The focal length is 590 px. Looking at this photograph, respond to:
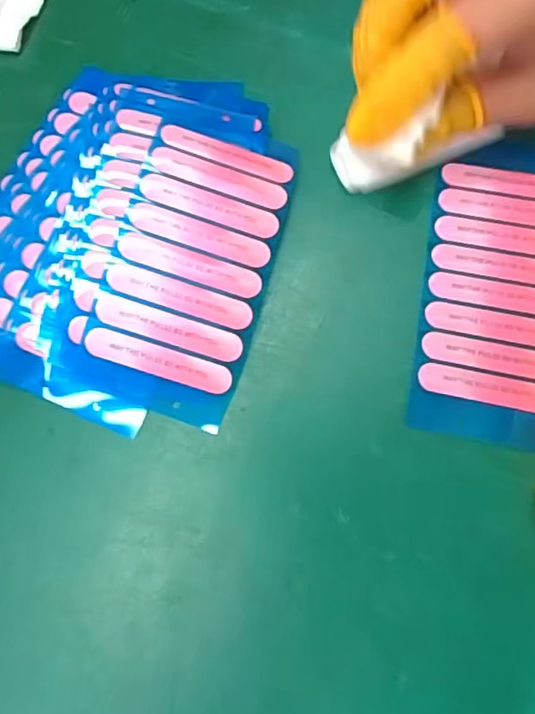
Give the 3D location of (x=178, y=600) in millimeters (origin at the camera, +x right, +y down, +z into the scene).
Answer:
(-29, 78, 195)

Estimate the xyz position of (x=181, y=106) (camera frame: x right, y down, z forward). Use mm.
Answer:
(-34, -100, 224)

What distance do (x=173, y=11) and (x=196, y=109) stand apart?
0.067m

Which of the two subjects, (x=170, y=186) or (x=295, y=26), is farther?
(x=295, y=26)

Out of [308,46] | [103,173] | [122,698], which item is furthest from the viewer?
[308,46]

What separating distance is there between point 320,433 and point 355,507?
1.04 inches

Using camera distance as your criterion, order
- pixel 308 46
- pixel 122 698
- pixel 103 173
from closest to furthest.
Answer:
pixel 122 698
pixel 103 173
pixel 308 46

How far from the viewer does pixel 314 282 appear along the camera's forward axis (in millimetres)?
223

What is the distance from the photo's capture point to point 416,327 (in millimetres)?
218

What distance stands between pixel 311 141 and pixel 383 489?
0.445 ft

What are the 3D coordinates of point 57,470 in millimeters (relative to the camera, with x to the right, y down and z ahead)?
(-74, 40, 207)

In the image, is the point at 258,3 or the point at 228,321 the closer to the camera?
the point at 228,321

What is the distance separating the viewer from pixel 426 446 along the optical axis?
0.685ft

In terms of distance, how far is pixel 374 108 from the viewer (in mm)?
196

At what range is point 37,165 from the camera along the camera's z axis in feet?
0.737

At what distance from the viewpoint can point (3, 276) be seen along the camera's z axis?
20.8 centimetres

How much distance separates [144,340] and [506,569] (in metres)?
0.139

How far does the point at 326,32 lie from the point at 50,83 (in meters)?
0.124

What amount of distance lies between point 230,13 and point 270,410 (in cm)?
18.0

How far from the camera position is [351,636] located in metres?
0.193

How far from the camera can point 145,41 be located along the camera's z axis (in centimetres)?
24.8

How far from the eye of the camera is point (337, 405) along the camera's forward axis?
21.2 centimetres

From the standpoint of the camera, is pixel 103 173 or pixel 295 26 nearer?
pixel 103 173
